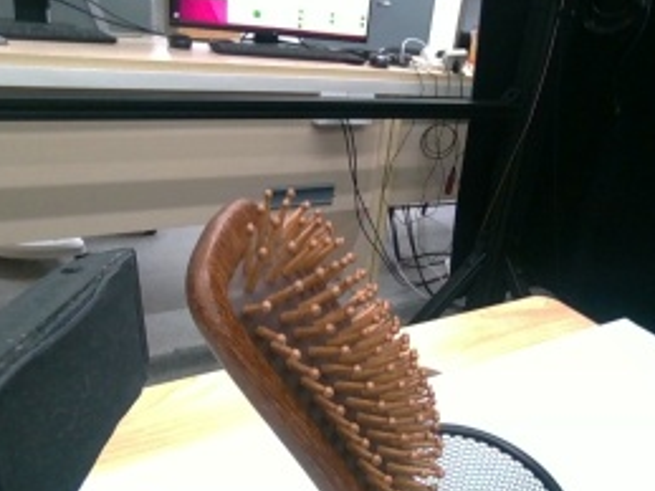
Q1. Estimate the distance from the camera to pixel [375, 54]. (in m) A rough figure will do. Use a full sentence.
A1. Pixel [375, 54] appears at a camera distance of 1.7 m.

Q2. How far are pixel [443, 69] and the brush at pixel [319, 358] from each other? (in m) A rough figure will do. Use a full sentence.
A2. The vector from pixel [443, 69] to the brush at pixel [319, 358] has a length of 1.6 m.

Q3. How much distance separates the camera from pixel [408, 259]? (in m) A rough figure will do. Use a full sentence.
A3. The camera sees pixel [408, 259] at a depth of 2.1 m.

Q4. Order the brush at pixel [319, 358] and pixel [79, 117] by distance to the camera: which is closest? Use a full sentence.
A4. Looking at the brush at pixel [319, 358] and pixel [79, 117], the camera sits closer to the brush at pixel [319, 358].

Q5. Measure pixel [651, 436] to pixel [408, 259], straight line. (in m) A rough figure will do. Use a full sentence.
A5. Going straight from pixel [651, 436] to pixel [408, 259] covers 1.7 m.

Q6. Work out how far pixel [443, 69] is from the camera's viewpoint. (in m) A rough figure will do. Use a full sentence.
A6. Along the camera's viewing axis, pixel [443, 69] is 1.6 m out.

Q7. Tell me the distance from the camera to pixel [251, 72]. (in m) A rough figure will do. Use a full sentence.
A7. The distance between the camera and pixel [251, 72] comes out to 1.3 m.

